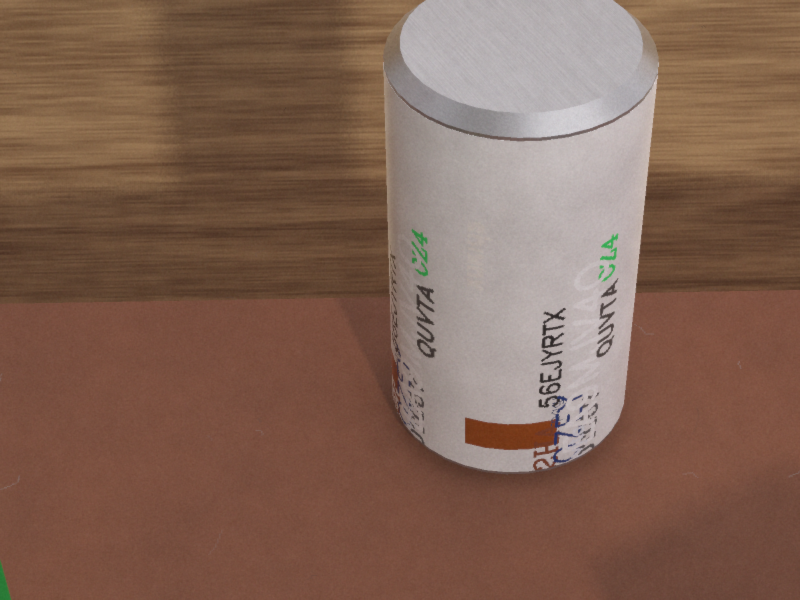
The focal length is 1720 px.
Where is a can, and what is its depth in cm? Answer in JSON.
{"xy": [515, 223], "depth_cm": 40.7}
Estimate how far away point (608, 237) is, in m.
0.420
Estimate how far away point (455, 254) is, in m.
0.419
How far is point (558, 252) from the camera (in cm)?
41.4
